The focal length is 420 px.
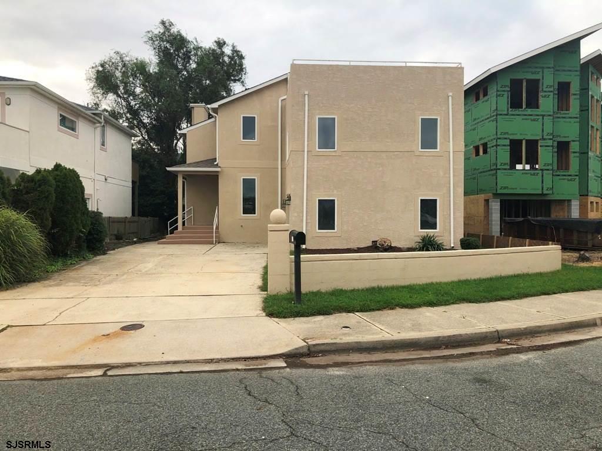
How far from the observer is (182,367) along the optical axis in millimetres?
4926

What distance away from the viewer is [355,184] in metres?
15.9

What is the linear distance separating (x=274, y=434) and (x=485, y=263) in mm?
8219

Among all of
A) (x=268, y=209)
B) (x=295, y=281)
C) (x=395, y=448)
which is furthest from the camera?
(x=268, y=209)

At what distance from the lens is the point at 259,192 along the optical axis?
20.0 m

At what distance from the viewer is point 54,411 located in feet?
12.4

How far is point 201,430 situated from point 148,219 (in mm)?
24567

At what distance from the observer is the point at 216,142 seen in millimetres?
21484

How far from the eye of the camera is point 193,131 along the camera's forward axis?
22391 millimetres

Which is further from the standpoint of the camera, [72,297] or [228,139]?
[228,139]

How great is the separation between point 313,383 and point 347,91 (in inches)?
529

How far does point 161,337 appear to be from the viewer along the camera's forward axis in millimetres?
5898

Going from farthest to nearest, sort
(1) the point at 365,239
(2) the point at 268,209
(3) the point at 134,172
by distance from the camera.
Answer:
(3) the point at 134,172 → (2) the point at 268,209 → (1) the point at 365,239

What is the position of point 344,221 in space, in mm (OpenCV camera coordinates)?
(1668, -168, 15883)

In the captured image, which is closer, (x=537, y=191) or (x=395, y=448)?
(x=395, y=448)

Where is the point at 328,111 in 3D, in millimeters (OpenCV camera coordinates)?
(1069, -4354, 15961)

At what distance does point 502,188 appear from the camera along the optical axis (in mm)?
22781

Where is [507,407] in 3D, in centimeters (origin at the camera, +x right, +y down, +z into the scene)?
(193, 171, 390)

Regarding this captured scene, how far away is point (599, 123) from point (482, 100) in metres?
8.69

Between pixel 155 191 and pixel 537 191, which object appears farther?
pixel 155 191

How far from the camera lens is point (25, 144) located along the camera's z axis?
16.1 m

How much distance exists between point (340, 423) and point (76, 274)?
31.4 ft

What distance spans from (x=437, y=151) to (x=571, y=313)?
9910 mm
